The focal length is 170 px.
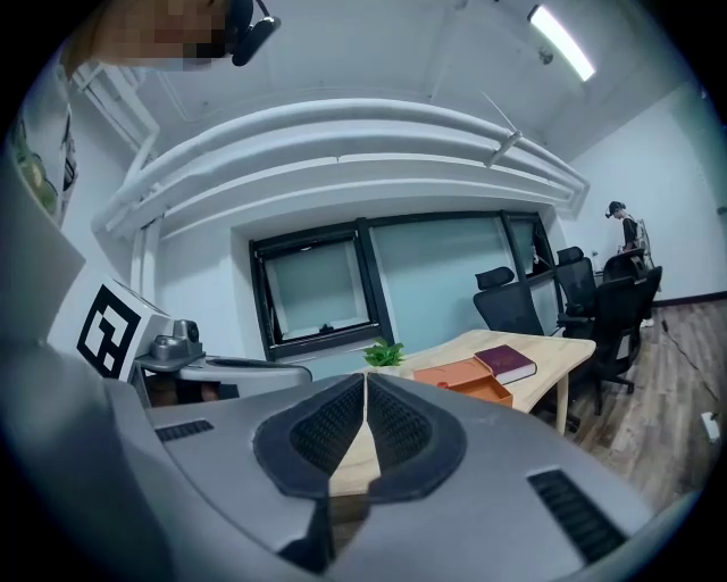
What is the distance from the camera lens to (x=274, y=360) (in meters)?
1.17

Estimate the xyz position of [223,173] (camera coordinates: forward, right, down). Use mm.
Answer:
(707, -822, -672)

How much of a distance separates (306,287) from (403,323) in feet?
2.88

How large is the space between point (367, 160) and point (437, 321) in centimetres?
137.9

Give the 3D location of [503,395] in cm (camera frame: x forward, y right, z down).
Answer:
(34.9, 37.6, 28.7)

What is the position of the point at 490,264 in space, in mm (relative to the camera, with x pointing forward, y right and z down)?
(1587, 1322, -272)

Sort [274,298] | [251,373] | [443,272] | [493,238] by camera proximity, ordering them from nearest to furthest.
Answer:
[251,373]
[274,298]
[443,272]
[493,238]

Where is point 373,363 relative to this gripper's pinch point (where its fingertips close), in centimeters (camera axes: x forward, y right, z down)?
(57.7, 3.8, 25.3)

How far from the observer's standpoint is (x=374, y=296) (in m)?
1.28

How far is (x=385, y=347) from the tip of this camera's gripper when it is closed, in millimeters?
679

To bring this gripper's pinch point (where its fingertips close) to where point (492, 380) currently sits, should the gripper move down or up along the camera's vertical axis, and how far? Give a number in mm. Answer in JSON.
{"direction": "down", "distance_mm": 224}

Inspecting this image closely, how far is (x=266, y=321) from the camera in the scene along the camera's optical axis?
1.19m

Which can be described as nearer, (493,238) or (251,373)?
(251,373)

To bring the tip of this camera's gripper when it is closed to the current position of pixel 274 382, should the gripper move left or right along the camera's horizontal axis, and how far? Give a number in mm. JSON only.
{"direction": "left", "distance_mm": 62}

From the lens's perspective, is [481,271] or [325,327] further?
[481,271]

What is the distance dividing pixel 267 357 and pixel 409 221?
163.1cm

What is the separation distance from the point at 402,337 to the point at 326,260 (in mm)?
908

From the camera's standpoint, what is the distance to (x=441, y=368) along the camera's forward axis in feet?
1.85

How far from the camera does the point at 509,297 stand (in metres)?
1.12

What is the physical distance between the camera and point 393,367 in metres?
0.66

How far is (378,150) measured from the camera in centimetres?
89.6

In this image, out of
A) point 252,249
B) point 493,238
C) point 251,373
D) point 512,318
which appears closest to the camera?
point 251,373

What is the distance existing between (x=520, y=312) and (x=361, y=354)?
129.1 centimetres

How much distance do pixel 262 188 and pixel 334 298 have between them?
100.6cm

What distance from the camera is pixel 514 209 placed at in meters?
1.61

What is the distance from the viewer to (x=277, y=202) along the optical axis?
102.6 centimetres

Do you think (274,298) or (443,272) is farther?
(443,272)
